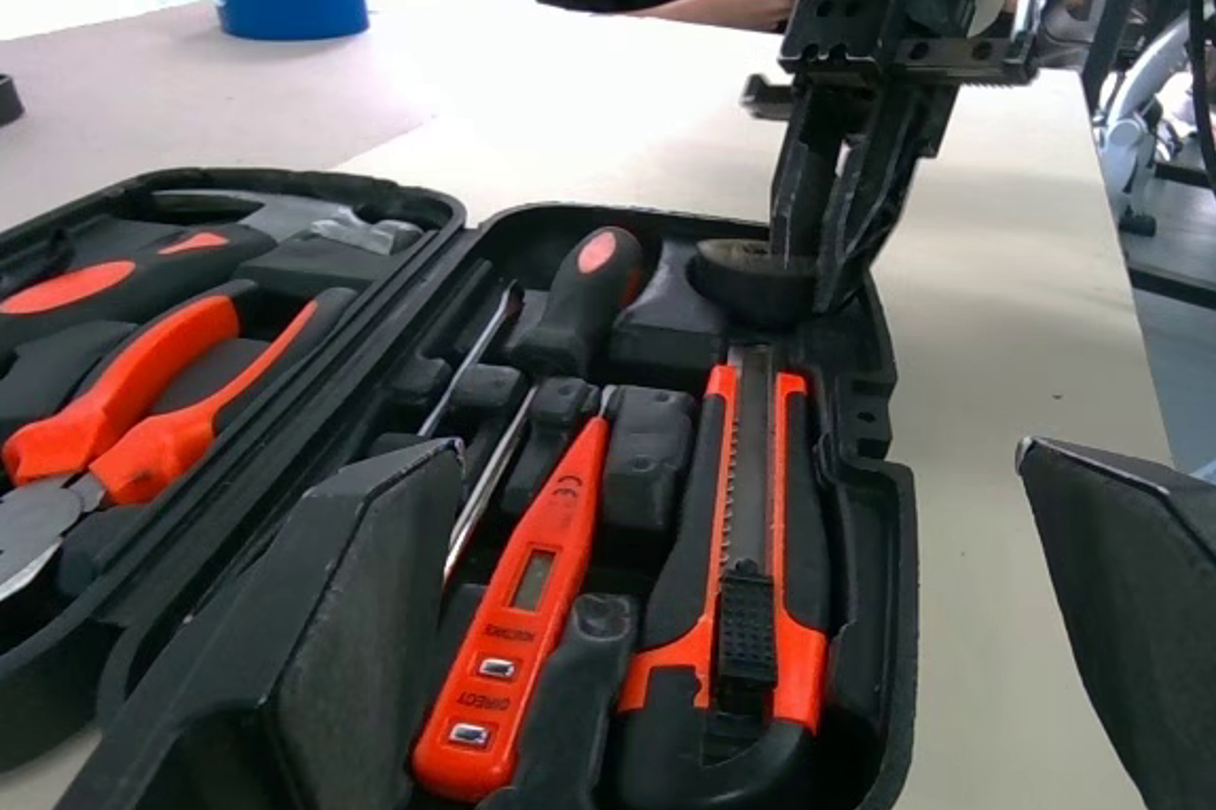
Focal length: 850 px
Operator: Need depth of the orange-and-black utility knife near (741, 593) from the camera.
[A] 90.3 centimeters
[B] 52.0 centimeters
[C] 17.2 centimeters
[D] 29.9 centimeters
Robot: C
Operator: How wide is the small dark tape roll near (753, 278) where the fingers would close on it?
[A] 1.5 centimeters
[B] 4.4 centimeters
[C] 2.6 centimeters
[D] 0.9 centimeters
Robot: B
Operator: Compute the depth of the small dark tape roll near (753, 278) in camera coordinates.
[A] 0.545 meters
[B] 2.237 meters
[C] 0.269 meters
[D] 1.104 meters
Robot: C
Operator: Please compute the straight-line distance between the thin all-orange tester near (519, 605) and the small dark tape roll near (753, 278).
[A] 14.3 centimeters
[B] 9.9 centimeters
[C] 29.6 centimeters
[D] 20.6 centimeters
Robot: A
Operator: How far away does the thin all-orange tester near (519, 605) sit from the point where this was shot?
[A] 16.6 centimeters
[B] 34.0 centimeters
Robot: A
